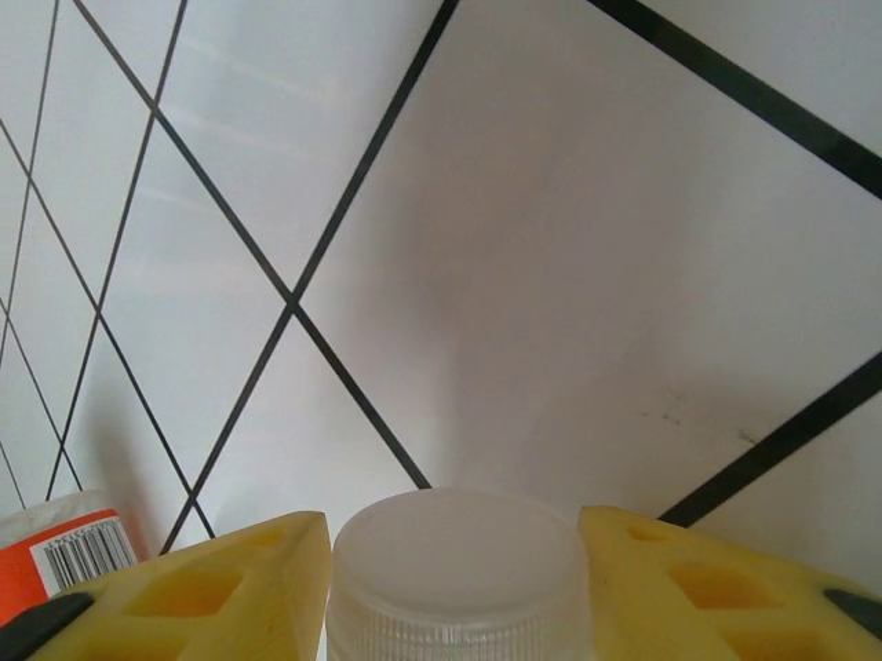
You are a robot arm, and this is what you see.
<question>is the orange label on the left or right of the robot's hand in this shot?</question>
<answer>left</answer>
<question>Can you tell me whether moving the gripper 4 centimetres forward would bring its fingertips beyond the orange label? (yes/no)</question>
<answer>no</answer>
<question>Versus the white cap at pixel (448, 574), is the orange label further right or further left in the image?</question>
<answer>left</answer>
